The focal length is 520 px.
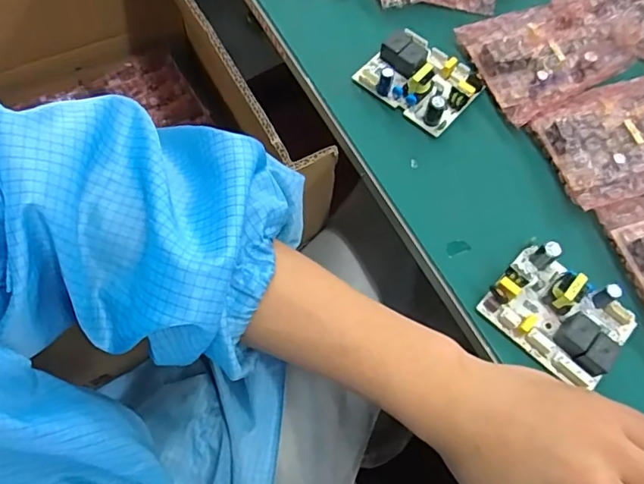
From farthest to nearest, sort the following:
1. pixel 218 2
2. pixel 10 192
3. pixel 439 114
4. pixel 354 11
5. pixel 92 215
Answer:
pixel 218 2 → pixel 354 11 → pixel 439 114 → pixel 92 215 → pixel 10 192

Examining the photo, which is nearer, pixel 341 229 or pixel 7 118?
pixel 7 118

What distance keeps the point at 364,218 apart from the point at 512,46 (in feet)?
0.59

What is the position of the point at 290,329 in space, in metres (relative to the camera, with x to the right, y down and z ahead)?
(-0.017, 0.047, 0.275)

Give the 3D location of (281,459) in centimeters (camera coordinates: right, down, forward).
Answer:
(-3.0, 16.0, 38.2)

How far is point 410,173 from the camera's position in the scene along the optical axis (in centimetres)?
37.0

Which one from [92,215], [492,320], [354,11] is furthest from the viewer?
[354,11]

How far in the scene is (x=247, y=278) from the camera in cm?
27.1

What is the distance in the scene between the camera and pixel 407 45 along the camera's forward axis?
386 mm

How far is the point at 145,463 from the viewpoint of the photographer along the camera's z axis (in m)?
0.29

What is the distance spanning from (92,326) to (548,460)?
0.774ft

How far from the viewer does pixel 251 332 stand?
280mm

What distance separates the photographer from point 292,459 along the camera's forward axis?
0.39m

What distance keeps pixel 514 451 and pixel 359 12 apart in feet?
1.13

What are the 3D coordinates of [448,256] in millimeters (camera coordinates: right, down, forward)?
(83, 9, 342)

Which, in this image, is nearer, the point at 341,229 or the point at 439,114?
the point at 439,114

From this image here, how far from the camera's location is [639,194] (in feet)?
1.13

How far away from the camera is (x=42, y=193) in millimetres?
223

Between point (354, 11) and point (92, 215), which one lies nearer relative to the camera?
point (92, 215)

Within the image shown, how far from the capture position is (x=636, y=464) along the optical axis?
244 mm

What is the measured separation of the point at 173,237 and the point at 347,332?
0.10 meters

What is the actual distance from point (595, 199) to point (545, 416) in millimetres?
156

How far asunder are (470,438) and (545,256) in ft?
0.41
